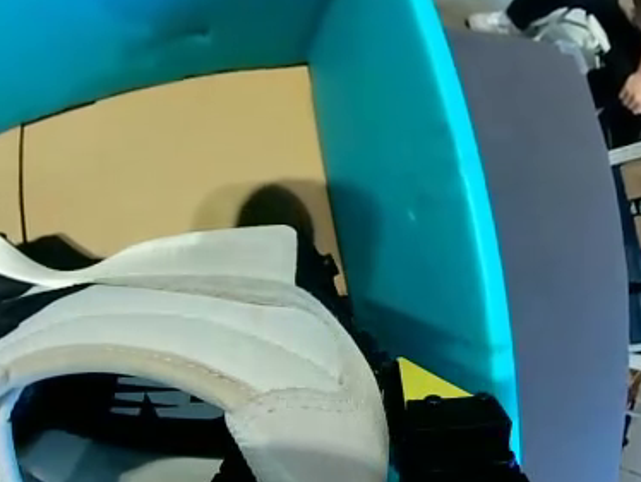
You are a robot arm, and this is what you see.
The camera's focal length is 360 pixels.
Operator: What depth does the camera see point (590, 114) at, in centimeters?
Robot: 29.3 cm
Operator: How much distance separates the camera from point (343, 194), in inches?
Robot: 7.7 in
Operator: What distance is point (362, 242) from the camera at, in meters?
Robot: 0.181 m
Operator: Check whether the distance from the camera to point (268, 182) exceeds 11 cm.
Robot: yes
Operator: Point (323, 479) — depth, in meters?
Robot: 0.067 m
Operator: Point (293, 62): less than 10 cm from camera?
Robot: no
